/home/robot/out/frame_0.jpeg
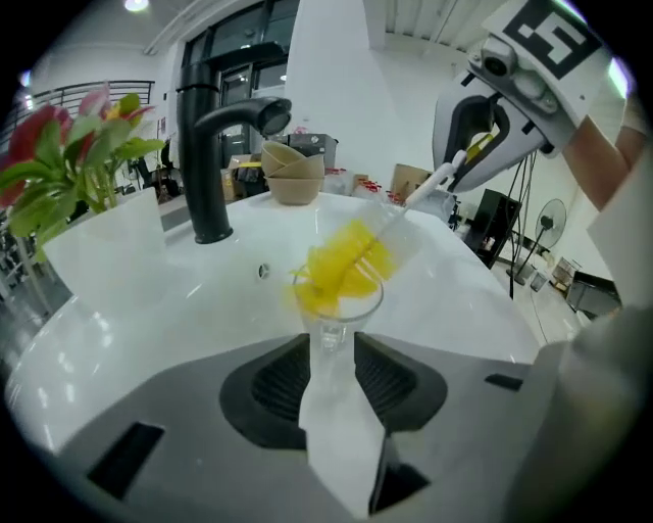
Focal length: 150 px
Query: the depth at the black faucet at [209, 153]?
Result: 10.2 centimetres.
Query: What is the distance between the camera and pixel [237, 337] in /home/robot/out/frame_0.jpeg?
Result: 7.6 centimetres.
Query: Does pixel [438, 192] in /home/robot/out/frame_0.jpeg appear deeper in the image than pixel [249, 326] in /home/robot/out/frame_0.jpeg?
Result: Yep.
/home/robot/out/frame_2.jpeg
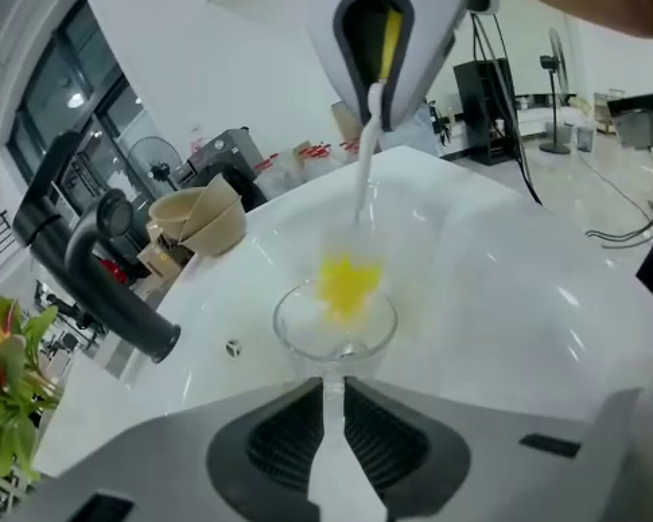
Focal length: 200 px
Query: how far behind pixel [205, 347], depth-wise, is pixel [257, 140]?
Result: 173.0 centimetres.
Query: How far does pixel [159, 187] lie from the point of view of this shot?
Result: 219.4 centimetres.
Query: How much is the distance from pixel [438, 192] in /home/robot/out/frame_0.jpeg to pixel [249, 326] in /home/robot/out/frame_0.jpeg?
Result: 204.5 centimetres.
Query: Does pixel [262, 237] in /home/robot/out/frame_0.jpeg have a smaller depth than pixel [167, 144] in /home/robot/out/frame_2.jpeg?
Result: Yep.
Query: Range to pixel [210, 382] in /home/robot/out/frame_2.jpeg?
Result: 11.9 centimetres.
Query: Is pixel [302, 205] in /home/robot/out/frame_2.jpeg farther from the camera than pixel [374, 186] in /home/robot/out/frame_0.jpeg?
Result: Nope.
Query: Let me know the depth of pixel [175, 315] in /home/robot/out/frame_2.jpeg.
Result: 19.4 centimetres.
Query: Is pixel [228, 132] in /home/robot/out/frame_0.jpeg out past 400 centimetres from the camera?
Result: Nope.
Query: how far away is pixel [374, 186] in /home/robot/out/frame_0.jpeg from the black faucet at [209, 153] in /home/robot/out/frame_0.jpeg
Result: 145.7 centimetres.
